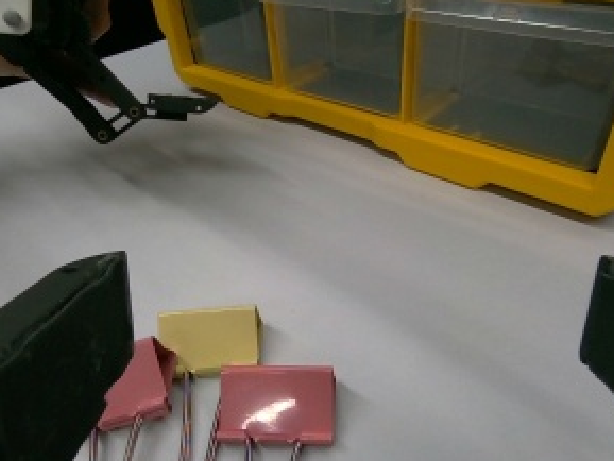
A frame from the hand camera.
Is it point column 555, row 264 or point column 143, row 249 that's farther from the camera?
point column 143, row 249
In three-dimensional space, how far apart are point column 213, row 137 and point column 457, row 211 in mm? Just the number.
203
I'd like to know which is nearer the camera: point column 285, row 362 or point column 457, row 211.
point column 285, row 362
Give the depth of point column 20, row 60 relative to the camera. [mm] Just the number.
240
